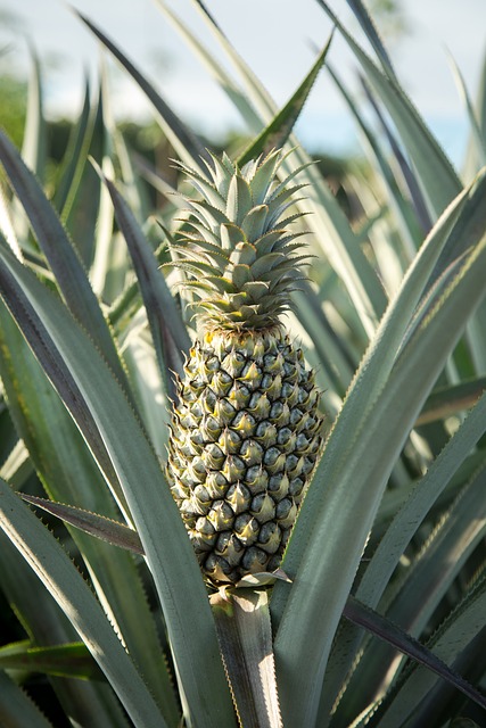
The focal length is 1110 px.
Grasp planning: width of the pineapple crown?
I'd say 0.098 m.
length the pineapple seen at column 243, row 375 please
around 0.315 m
Guess how far the pineapple seen at column 243, row 375 is from the lens.
Roughly 0.827 m from the viewpoint.
Please compare the pineapple crown and the long green leaf seen at column 153, row 294 and say which is nearer to the camera.
Closer: the pineapple crown
